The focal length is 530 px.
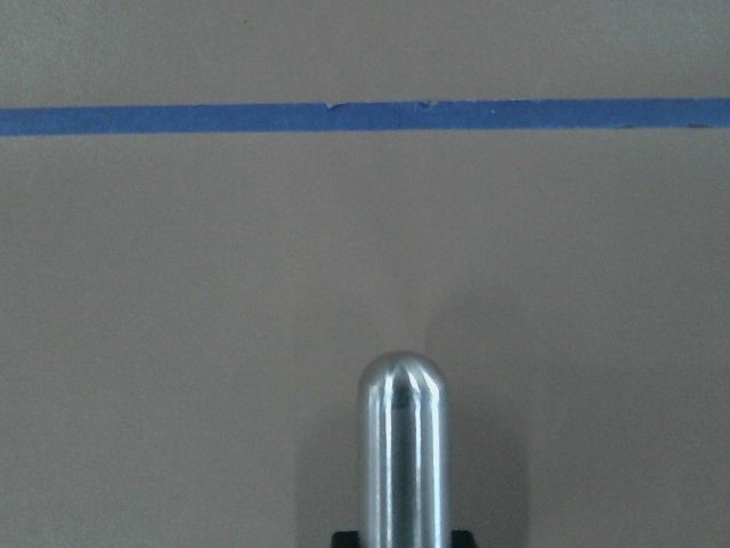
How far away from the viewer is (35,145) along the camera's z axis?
0.602 feet

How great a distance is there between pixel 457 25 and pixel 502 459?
0.467 feet

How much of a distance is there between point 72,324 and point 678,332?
0.198 metres

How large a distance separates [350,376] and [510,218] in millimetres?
73

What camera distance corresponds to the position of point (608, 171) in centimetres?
17.2

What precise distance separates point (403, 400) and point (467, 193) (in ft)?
0.229

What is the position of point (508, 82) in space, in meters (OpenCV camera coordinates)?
(0.047, -0.064, 0.176)

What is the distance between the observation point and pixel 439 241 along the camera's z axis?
0.174 metres

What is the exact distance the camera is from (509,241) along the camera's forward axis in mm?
173

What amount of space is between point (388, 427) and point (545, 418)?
5.1 cm

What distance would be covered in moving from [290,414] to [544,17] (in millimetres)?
156

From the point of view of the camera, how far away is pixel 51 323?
0.589 ft

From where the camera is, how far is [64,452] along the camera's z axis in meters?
0.177

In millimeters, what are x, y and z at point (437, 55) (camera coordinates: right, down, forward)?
(24, -74, 178)

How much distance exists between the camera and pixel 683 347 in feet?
0.549

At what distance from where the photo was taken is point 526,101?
0.175 m

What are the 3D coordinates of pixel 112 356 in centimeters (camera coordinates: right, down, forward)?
(-8.5, 2.7, 17.8)

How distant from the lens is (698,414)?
0.166m
